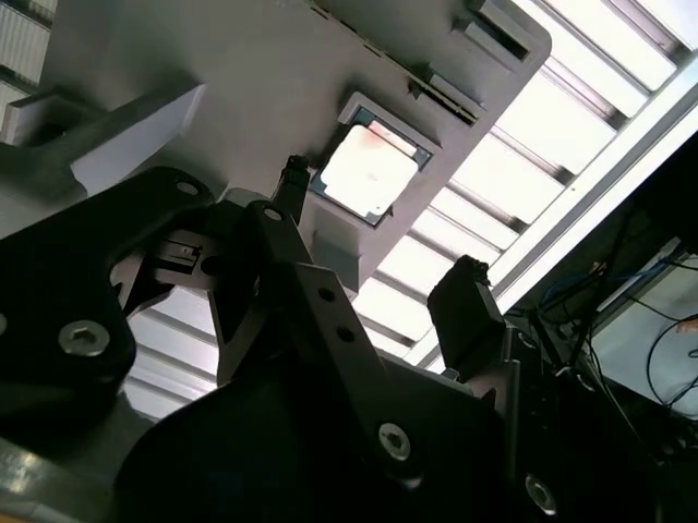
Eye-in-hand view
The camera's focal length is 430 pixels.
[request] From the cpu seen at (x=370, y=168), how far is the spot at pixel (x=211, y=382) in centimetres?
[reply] 23.5 centimeters
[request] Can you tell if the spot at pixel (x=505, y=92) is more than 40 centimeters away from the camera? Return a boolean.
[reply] false
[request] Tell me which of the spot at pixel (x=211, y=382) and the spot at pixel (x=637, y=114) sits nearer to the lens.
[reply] the spot at pixel (x=637, y=114)
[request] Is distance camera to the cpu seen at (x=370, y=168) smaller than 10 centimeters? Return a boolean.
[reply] false
